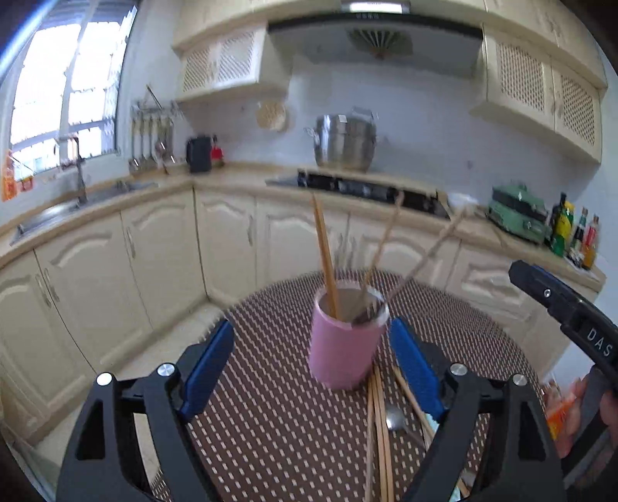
### what's the real distance the round dotted table at (270, 425) to the steel pot at (345, 141)
1005 mm

### Estimate how far the black hob at (371, 189) lies from the pink cup at (345, 342) in the physical scene.
765 mm

### Can you estimate how far the spot at (363, 198) is from the metal spoon at (395, 419)?
776 mm

